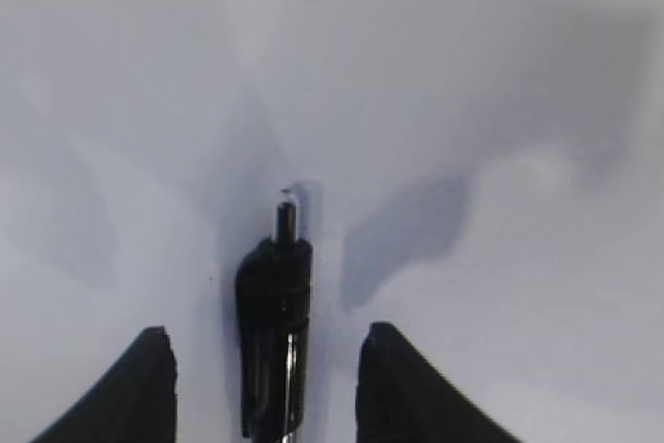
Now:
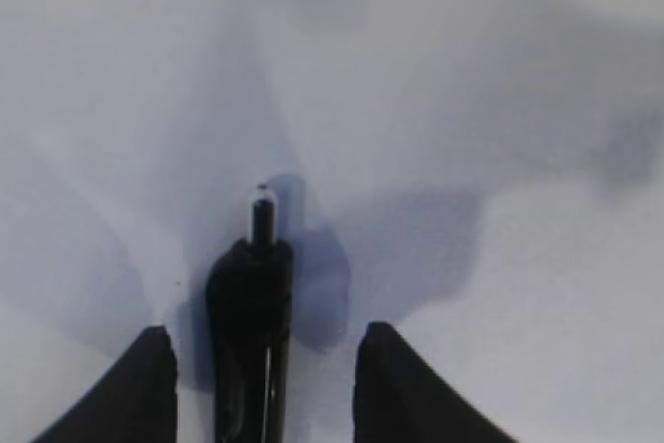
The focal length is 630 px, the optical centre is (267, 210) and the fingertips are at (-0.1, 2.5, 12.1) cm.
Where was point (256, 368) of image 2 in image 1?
[279, 354]
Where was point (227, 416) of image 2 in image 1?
[252, 399]
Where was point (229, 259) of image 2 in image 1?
[256, 256]
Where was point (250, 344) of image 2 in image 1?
[273, 332]
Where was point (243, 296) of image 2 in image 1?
[268, 287]
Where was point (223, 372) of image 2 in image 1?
[249, 359]
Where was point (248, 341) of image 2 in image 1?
[271, 329]
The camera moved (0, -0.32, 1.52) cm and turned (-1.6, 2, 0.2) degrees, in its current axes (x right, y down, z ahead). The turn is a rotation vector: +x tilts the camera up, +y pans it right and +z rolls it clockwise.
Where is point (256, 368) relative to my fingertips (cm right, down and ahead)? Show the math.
Same point in image 1: (279, 354)
Lens distortion: small
With the camera's turn undone = (279, 354) rotated by (1.6, -2, -0.2) degrees = (257, 336)
Shift in y = 336 - 368 = -32 px
Pixels from centre = 336 - 210 = 126 px
Depth = (focal length * move down - pixels from centre * move ahead) / shift = (630 * (-0.32) - 126 * 1.52) / (-32) = (-201.6 - 191.52) / (-32) = -393.12 / (-32) = 12.3 cm
Right of the camera = (x - centre x) * depth / focal length = (256 - 267) * 12.3 / 630 = -0.2 cm
Down from the camera = (y - centre y) * depth / focal length = (368 - 210) * 12.3 / 630 = 3.1 cm
From the fingertips = (right, down, depth) - fingertips = (-0.2, 3.1, 12.3) - (-0.1, 2.5, 12.1) = (-0.1, 0.6, 0.2) cm
Between the fingers? yes
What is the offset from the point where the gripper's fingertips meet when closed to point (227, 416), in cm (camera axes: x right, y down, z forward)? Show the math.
Same point in image 1: (252, 399)
Lens distortion: small
With the camera's turn undone = (252, 399) rotated by (1.6, -2, -0.2) degrees = (231, 380)
Shift in y = 380 - 416 = -36 px
Pixels from centre = 380 - 210 = 170 px
Depth = (focal length * move down - pixels from centre * move ahead) / shift = (630 * (-0.32) - 170 * 1.52) / (-36) = (-201.6 - 258.4) / (-36) = -460 / (-36) = 12.8 cm
Right of the camera = (x - centre x) * depth / focal length = (227 - 267) * 12.8 / 630 = -0.8 cm
Down from the camera = (y - centre y) * depth / focal length = (416 - 210) * 12.8 / 630 = 4.2 cm
From the fingertips = (right, down, depth) - fingertips = (-0.8, 4.2, 12.8) - (-0.1, 2.5, 12.1) = (-0.7, 1.7, 0.7) cm
Between the fingers? maybe
